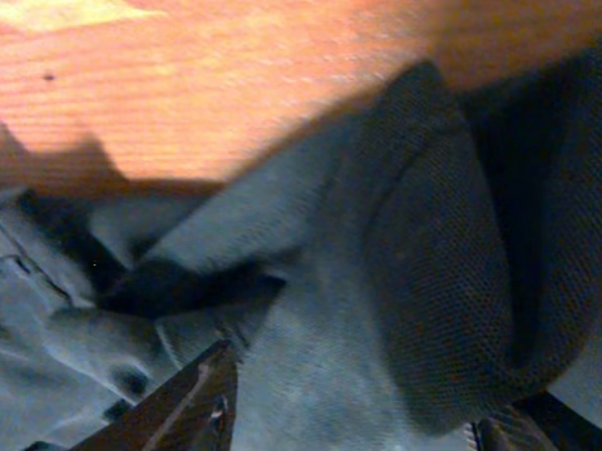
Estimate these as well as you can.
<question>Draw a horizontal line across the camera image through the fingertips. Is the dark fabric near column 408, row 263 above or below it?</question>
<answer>above</answer>
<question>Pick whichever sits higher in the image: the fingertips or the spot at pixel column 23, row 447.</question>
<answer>the fingertips</answer>
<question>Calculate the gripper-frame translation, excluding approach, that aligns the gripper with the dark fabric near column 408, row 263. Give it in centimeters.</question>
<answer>right: 1.3 and up: 3.0</answer>
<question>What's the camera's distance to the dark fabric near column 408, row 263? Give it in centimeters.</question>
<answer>8.2</answer>
